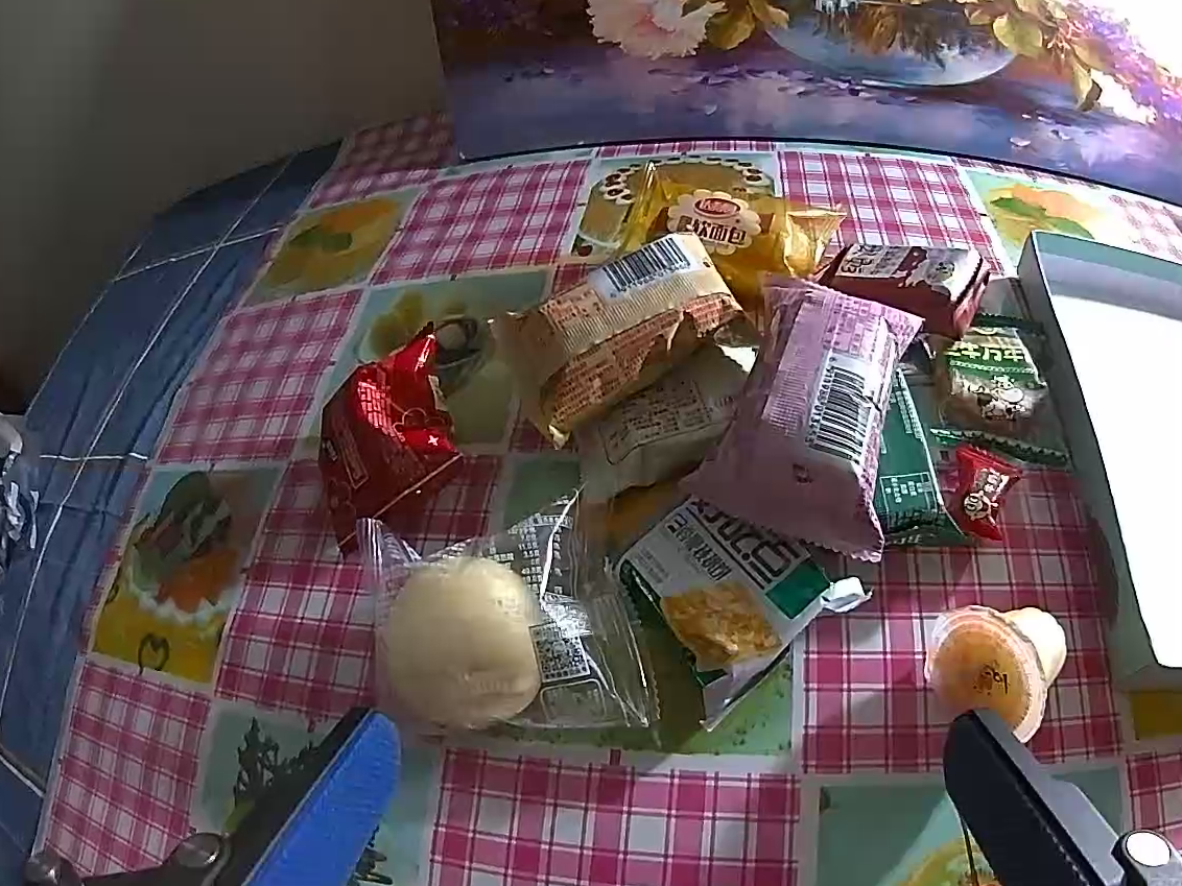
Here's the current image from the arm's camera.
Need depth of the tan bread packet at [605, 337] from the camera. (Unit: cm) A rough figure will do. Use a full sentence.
The tan bread packet at [605, 337] has a depth from the camera of 22 cm.
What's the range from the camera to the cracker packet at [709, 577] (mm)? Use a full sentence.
From the lens, the cracker packet at [709, 577] is about 201 mm away.
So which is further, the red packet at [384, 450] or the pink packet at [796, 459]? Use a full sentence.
Of the red packet at [384, 450] and the pink packet at [796, 459], the one with the larger depth is the red packet.
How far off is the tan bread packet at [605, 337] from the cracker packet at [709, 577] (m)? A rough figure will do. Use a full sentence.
Measured point to point, the cracker packet at [709, 577] and the tan bread packet at [605, 337] are 0.09 m apart.
